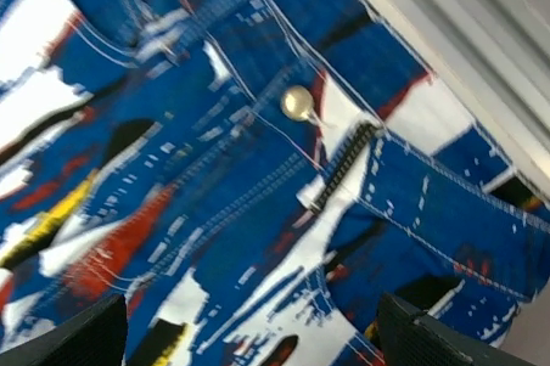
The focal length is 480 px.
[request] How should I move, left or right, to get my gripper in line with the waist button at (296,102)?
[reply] From what I can see, right.
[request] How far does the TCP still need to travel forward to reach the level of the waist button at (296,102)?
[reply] I'd say 0.138 m.
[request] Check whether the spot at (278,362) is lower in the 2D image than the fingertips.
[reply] Yes.
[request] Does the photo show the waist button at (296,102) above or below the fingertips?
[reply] The waist button at (296,102) appears above the fingertips in the photo.
